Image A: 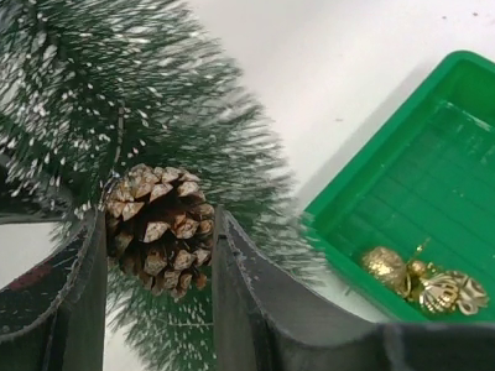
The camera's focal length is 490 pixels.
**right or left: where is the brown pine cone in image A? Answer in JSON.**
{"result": "left"}

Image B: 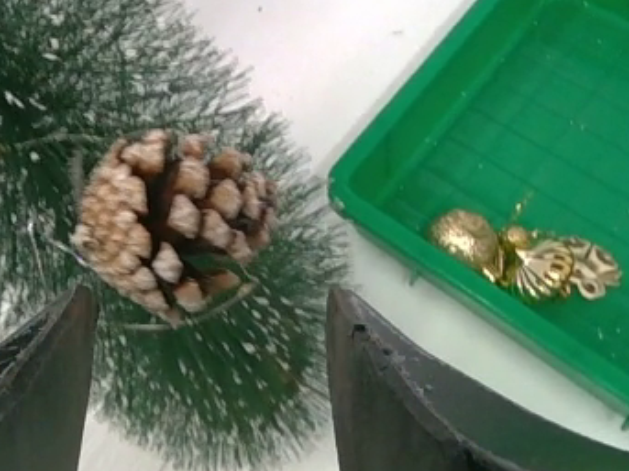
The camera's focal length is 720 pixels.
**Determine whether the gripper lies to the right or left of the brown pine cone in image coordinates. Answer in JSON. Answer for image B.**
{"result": "right"}

